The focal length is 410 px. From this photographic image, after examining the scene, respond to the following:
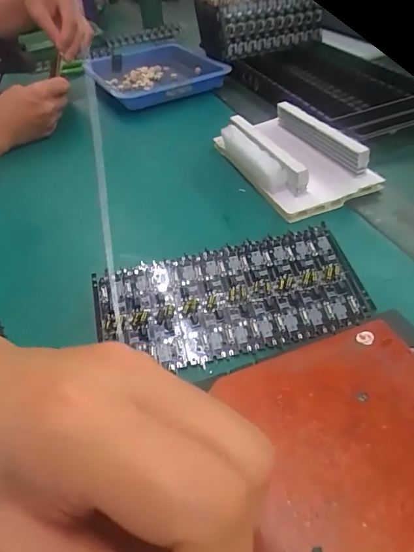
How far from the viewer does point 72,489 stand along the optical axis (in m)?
0.091

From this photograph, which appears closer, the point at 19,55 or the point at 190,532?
the point at 190,532

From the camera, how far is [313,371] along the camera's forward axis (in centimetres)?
19.0

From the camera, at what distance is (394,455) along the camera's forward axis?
15.8cm

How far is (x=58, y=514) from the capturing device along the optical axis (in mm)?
110

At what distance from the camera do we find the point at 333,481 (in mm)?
153

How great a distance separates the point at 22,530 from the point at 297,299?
0.632 ft

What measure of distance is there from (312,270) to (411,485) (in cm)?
14.5

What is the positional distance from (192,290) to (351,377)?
0.118 meters

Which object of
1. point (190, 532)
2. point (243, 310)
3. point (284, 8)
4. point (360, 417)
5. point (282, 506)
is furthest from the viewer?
point (284, 8)

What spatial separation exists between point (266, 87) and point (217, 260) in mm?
364

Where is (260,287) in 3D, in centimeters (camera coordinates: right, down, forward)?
(3.4, 0.7, 26.5)

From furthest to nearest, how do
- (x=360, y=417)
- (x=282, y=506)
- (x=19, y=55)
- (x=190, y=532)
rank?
(x=19, y=55), (x=360, y=417), (x=282, y=506), (x=190, y=532)

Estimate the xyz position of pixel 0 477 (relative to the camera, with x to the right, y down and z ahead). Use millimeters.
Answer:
(-48, 47, 97)

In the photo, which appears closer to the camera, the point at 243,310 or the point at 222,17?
the point at 243,310

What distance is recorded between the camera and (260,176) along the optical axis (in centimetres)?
35.5

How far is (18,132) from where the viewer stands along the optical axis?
546mm

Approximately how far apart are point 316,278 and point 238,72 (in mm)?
439

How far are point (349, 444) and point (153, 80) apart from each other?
0.609 metres

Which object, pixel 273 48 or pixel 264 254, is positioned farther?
pixel 273 48

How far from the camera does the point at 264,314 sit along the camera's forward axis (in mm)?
256

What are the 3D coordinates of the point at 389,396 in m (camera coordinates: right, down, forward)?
(0.078, 0.051, 0.176)

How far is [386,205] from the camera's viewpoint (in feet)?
1.100
